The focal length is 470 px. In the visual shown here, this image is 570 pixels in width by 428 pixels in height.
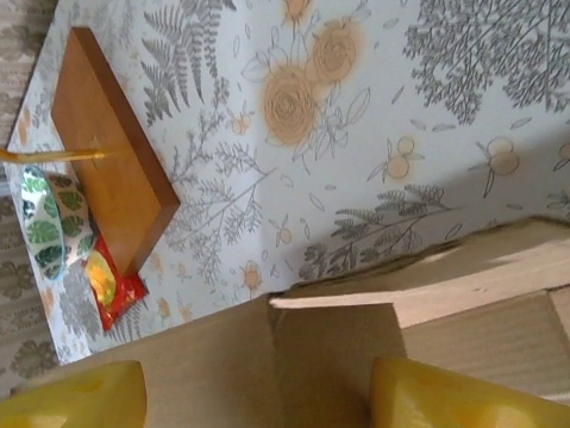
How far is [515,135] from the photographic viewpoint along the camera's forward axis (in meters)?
0.184

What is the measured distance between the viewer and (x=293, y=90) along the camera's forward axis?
10.27 inches

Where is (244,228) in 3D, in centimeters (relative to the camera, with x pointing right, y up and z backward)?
(-2.8, -1.0, -31.4)

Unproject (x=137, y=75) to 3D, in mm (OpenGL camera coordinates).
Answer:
(-124, 116, -379)

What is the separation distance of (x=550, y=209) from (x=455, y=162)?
0.133 ft

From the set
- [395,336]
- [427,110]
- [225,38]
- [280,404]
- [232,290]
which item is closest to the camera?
[280,404]

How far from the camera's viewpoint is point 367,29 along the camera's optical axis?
22.1cm

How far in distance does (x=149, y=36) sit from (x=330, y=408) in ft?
1.115

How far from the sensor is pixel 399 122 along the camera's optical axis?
21.8cm

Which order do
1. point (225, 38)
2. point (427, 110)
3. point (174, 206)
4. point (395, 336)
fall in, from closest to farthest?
point (395, 336) < point (427, 110) < point (225, 38) < point (174, 206)

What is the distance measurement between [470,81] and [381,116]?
44mm

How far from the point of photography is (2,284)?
0.758 metres

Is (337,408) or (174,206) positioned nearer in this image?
(337,408)

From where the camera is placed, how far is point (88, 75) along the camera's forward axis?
407 millimetres

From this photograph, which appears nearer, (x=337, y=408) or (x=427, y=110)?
(x=337, y=408)

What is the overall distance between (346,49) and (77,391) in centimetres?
20.2

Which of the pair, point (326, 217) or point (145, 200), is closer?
point (326, 217)

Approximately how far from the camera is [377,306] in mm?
118

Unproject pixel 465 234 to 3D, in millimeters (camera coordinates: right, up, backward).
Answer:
(78, -9, -206)

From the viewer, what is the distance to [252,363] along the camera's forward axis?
0.297 ft

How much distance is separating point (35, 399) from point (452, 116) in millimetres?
184

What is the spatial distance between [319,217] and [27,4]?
434mm

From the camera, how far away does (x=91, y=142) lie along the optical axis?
42.8cm
